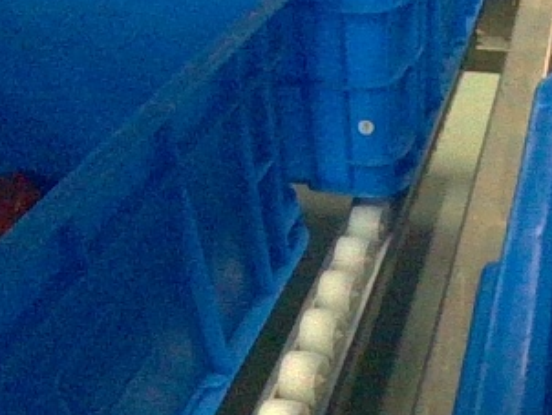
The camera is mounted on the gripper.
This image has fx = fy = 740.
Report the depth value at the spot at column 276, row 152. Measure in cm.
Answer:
~43.7 cm
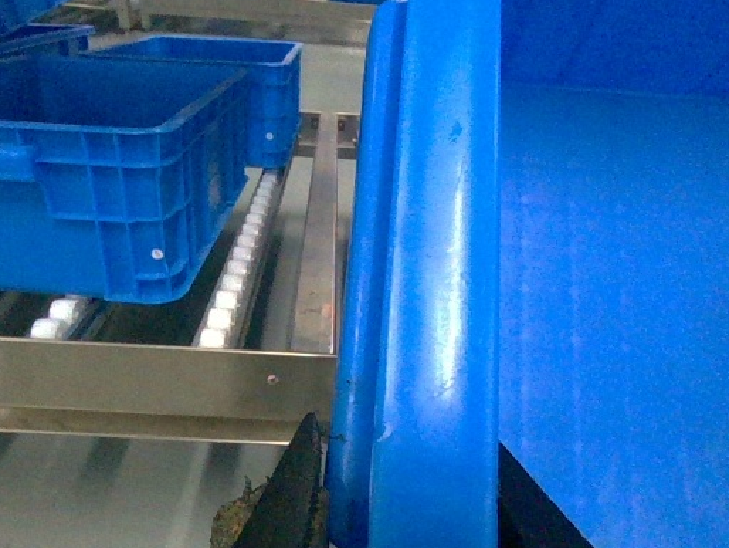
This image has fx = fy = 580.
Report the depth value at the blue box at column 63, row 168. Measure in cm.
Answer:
~48.2 cm
